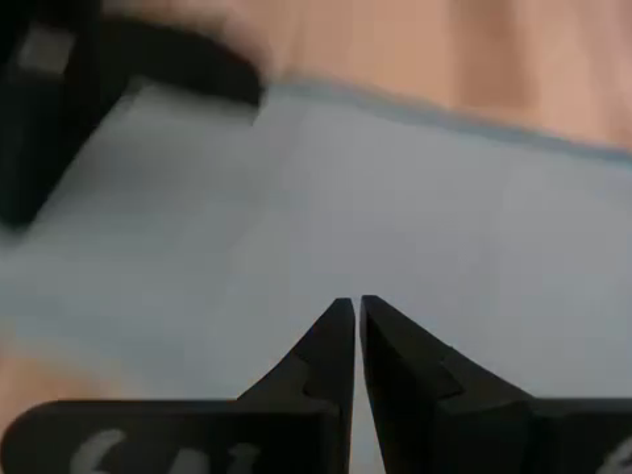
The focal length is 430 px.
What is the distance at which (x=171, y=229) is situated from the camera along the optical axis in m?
0.188

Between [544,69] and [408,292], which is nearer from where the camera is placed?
[408,292]

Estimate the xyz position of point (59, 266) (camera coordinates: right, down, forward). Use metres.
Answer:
(-0.110, 0.013, 0.181)

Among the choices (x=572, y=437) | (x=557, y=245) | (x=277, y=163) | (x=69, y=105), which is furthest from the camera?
(x=277, y=163)

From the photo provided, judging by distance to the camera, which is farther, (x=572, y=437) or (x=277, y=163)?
(x=277, y=163)

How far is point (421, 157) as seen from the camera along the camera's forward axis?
0.204 metres

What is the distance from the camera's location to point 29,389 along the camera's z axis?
157 mm

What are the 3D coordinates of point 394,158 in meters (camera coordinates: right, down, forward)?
(0.037, -0.037, 0.204)

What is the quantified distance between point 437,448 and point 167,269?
0.147m

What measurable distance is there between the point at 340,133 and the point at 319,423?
19.0 cm

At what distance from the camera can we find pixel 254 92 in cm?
14.2

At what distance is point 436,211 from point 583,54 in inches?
5.51

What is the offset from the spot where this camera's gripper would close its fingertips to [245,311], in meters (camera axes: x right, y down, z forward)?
(-0.038, 0.009, 0.060)

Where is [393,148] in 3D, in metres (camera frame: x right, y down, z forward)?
(0.037, -0.043, 0.207)

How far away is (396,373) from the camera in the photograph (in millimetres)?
73

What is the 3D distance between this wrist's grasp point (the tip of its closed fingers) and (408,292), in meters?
0.067

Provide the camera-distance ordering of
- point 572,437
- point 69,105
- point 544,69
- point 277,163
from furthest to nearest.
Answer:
point 544,69, point 277,163, point 69,105, point 572,437

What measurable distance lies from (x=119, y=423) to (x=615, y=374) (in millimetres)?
176

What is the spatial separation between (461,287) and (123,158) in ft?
0.553

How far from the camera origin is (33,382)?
15.8 cm

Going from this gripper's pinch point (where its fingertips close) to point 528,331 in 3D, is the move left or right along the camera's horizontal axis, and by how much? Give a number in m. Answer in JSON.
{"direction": "right", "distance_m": 0.071}

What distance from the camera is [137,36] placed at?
14.0 centimetres

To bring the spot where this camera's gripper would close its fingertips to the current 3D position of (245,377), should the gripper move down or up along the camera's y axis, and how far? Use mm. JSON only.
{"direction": "down", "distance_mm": 32}

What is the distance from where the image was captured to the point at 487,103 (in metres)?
0.220

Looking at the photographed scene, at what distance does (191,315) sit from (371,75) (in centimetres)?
15.6

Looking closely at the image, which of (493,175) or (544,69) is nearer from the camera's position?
(493,175)

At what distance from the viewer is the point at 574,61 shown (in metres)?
0.234
